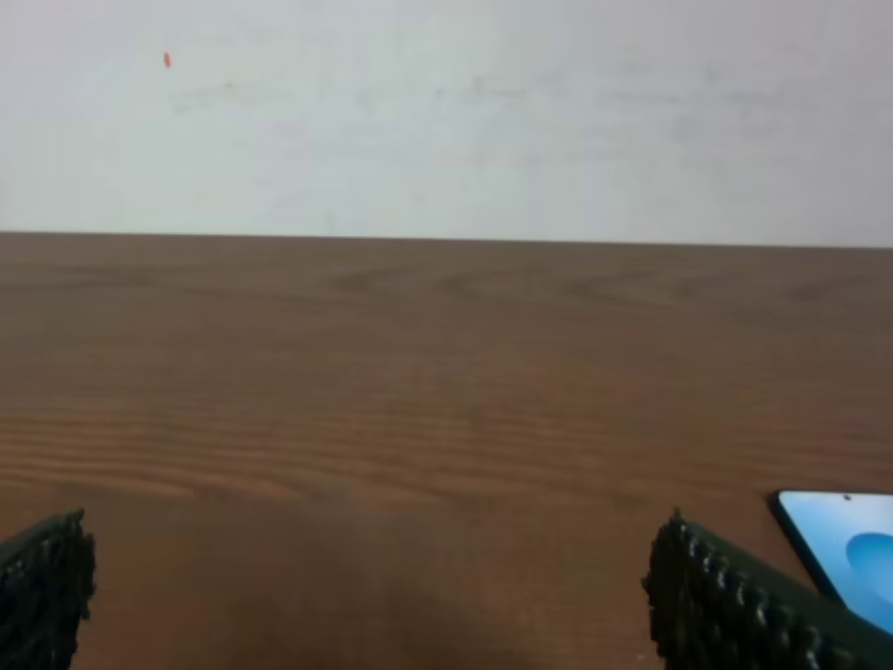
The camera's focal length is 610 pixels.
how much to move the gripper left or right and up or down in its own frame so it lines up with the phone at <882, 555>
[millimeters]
The in-plane displacement from the gripper axis to the phone at <882, 555> amounts to 241 millimeters to the right and 147 millimeters down.
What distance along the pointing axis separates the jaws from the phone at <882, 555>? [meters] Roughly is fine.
0.14 meters forward.
